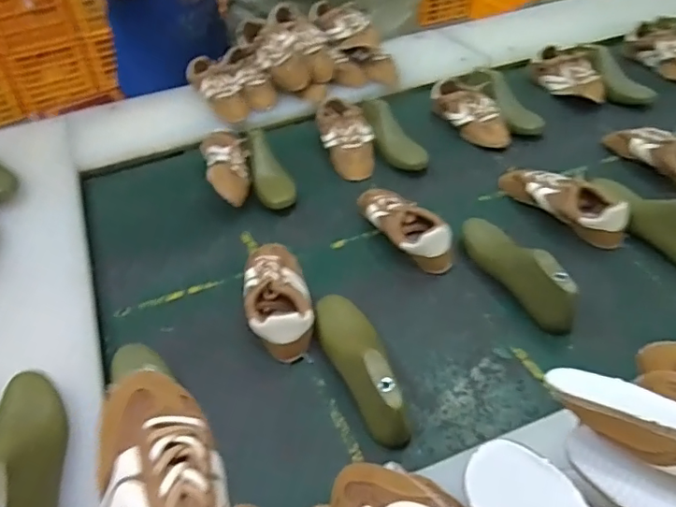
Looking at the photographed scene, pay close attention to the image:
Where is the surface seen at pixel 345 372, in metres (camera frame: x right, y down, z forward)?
(0.009, 0.160, 0.718)

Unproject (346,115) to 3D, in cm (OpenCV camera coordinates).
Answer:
(1.6, -28.8, 111.9)

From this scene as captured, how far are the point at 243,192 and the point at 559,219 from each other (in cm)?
55.7

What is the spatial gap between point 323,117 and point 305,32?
247mm

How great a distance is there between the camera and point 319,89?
123.6cm

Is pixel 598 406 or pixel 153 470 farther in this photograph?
pixel 598 406

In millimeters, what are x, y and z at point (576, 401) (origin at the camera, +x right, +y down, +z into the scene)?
(199, 125, 466)

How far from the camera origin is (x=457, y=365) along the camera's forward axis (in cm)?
73.6

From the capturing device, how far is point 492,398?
70.0 cm

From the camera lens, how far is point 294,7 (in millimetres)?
1304

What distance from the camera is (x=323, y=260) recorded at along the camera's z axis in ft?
2.921

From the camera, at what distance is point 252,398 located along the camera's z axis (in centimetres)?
70.1

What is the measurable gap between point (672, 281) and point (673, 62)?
0.735 meters

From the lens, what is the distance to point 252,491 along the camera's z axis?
62.5 cm

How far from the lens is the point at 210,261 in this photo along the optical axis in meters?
0.905

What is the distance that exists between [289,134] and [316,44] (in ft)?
0.798

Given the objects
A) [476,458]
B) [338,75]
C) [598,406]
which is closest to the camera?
[598,406]

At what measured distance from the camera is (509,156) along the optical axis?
112.5 cm

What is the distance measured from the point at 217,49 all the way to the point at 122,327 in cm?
97.9

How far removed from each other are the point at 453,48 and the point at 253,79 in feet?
1.802

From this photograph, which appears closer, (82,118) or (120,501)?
(120,501)

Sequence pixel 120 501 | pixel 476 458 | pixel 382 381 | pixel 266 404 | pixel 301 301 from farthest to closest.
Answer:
pixel 301 301 → pixel 266 404 → pixel 382 381 → pixel 476 458 → pixel 120 501

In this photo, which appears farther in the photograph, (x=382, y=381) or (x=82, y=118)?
(x=82, y=118)
